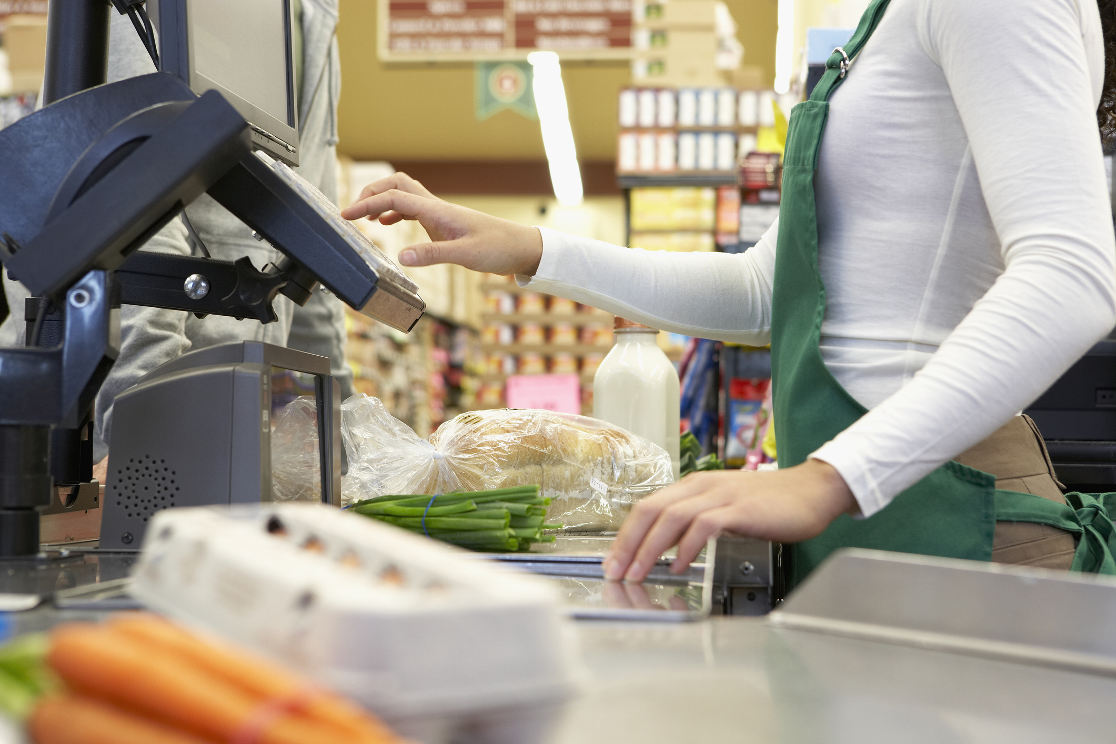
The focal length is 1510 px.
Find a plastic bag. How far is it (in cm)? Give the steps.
Pixel: (504, 460)
Edge pixels: (346, 444), (672, 475)
Apparent size = sqrt((672 - 346)^2 + (475 - 444)^2) = 327 px
Physical size ≈ 34.9 cm
Depth = focal length * physical size / apparent size = 1510 * 34.9 / 327 = 161.2 cm
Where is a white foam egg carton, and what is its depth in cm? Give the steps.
Pixel: (364, 607)
Edge pixels: (146, 543), (575, 671)
Apparent size = sqrt((575 - 146)^2 + (671 - 543)^2) = 448 px
Physical size ≈ 25.5 cm
Depth = focal length * physical size / apparent size = 1510 * 25.5 / 448 = 85.9 cm
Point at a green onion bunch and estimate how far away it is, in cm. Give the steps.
Pixel: (469, 516)
Edge pixels: (348, 508), (560, 525)
Apparent size = sqrt((560 - 348)^2 + (525 - 508)^2) = 213 px
Physical size ≈ 19.6 cm
Depth = focal length * physical size / apparent size = 1510 * 19.6 / 213 = 138.9 cm
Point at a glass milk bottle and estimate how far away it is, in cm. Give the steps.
Pixel: (639, 388)
Edge pixels: (616, 318), (675, 480)
Apparent size = sqrt((675 - 616)^2 + (480 - 318)^2) = 172 px
Physical size ≈ 21.6 cm
Depth = focal length * physical size / apparent size = 1510 * 21.6 / 172 = 189.6 cm
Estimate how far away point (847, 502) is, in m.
1.207
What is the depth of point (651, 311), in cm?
167.4
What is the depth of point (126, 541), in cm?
135.6
